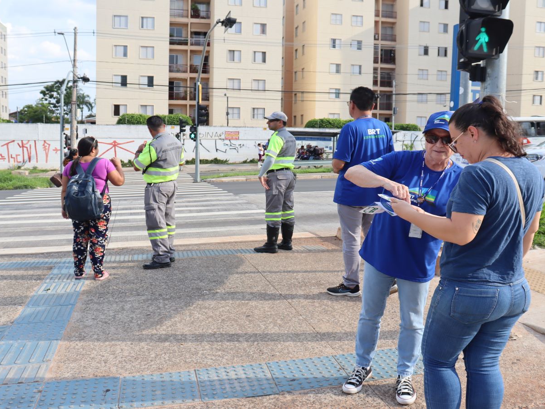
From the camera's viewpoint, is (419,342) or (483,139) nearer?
(483,139)

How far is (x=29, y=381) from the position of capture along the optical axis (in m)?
3.47

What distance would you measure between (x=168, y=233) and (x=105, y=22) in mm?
48451

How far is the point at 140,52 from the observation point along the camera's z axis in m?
50.8

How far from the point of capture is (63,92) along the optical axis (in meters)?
33.2

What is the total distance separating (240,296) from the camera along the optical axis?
527cm

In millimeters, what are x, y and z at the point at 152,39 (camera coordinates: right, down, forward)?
(-11311, -15609, 50867)

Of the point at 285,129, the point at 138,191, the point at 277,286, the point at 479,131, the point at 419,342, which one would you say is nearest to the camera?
the point at 479,131

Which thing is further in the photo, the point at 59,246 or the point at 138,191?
the point at 138,191

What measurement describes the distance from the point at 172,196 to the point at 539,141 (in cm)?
2210

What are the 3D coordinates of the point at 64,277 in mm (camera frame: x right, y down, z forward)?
(-2365, 833, 6127)

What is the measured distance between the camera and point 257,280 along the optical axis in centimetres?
585

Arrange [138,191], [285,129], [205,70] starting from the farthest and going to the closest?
1. [205,70]
2. [138,191]
3. [285,129]

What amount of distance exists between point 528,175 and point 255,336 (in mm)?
2568

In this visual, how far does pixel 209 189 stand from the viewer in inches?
777

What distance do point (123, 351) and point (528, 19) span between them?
2535 inches

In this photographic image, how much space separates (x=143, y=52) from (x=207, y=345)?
1995 inches

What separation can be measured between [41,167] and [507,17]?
3933 cm

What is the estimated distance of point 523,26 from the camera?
5775 cm

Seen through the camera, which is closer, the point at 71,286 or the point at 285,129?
the point at 71,286

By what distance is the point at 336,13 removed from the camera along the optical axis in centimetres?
5606

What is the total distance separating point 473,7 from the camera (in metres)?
4.92

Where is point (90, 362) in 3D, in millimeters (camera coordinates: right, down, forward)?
(-1271, 1103, 3768)
